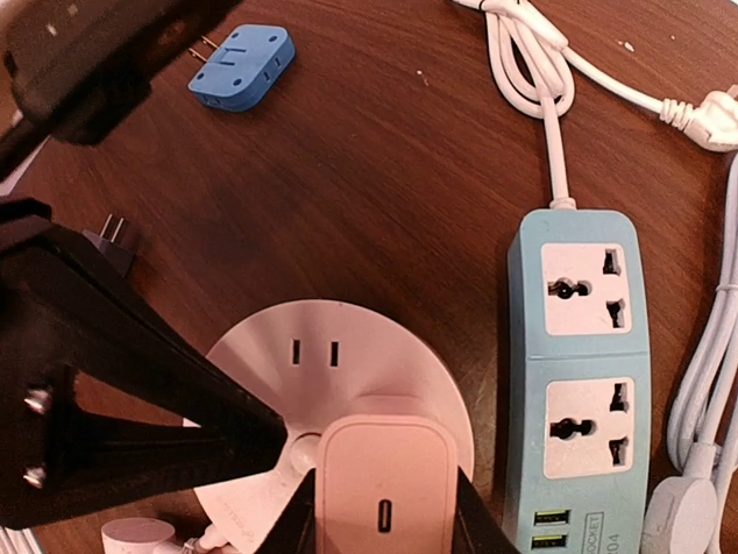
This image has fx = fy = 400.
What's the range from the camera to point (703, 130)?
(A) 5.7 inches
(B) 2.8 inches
A

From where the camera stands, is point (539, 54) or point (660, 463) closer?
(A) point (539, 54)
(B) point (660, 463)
B

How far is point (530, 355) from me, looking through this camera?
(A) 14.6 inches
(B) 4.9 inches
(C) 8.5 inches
B

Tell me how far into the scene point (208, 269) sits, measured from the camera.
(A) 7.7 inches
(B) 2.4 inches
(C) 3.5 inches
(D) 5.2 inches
A

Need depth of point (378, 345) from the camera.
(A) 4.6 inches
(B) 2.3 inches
A

